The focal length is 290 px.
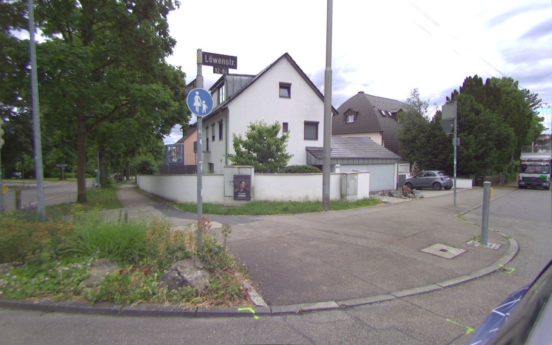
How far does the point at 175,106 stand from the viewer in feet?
45.9

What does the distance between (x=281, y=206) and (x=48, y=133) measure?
2316 cm

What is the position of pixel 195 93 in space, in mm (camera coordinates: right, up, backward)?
(-1176, 1110, -4376)

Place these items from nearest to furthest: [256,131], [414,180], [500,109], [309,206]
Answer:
1. [309,206]
2. [256,131]
3. [414,180]
4. [500,109]

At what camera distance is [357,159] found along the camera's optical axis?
21.0 m

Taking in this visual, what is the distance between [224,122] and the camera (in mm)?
19226

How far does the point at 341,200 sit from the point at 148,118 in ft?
25.6

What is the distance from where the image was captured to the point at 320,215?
8.30m

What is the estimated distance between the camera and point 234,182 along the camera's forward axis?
1049 cm

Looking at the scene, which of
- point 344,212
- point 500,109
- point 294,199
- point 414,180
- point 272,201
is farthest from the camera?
point 500,109

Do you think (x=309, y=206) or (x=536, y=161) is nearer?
(x=309, y=206)

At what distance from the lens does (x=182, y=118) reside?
15.6 meters

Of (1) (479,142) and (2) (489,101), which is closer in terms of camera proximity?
(1) (479,142)

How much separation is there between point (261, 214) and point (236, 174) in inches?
95.4

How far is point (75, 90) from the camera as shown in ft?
30.6

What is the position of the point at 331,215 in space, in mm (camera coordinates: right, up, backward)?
(1710, -1293, -8328)

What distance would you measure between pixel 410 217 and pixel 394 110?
1194 inches

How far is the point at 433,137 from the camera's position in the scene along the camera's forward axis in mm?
27475

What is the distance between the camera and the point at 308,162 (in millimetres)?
20167

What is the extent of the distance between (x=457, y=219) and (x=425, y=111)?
23565mm

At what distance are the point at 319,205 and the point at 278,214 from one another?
1621 millimetres

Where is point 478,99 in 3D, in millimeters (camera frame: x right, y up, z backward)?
(23269, 7622, -32154)
